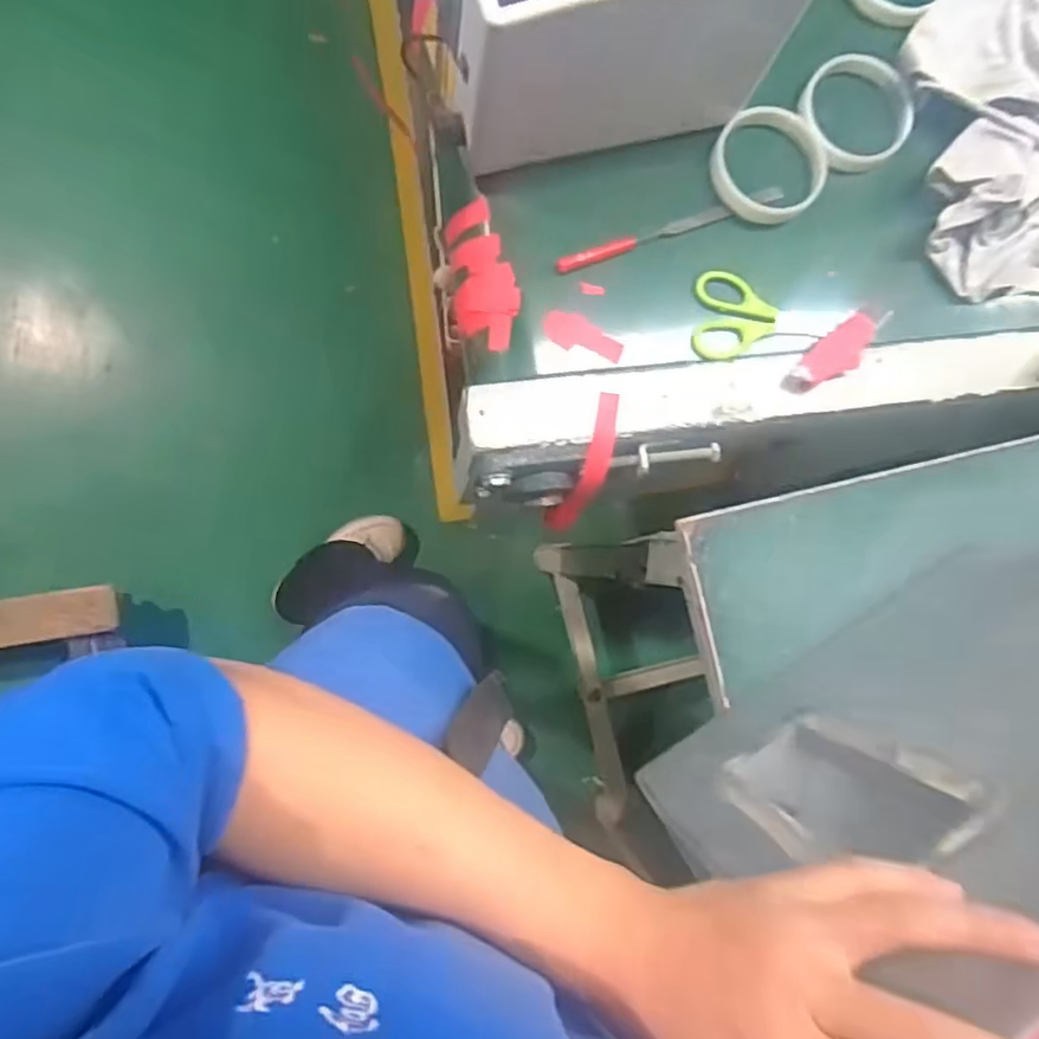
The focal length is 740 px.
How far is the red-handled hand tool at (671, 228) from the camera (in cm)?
53.7
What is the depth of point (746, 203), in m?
0.54
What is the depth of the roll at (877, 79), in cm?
55.0
